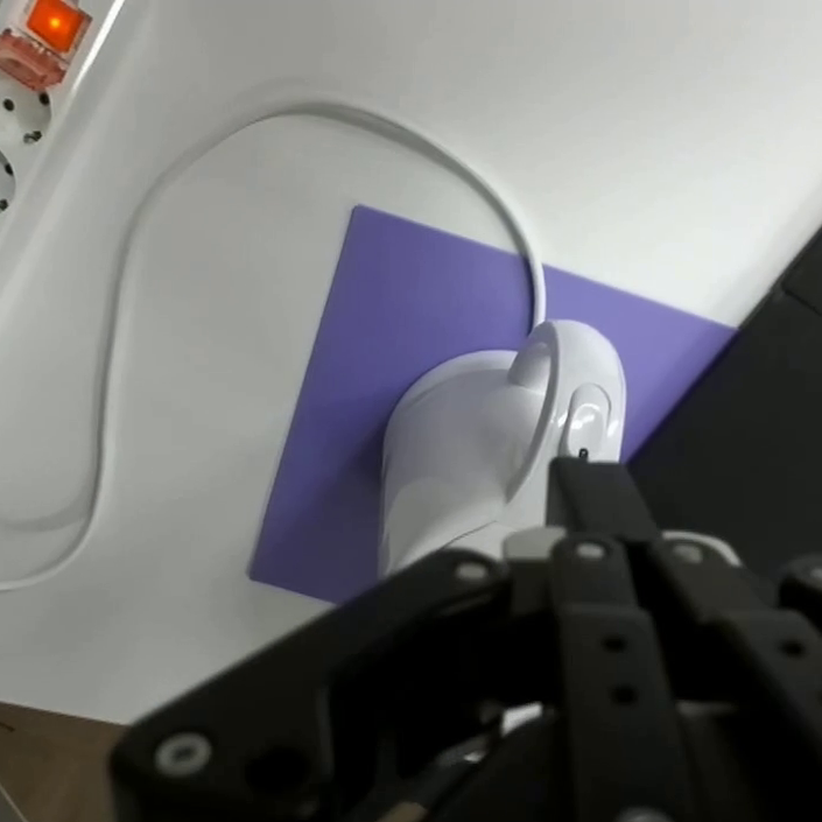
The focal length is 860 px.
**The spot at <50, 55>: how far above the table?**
1.4 inches.

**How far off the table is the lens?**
18.8 inches.

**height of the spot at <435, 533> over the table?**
6.9 inches.

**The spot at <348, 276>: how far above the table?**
0.0 inches.

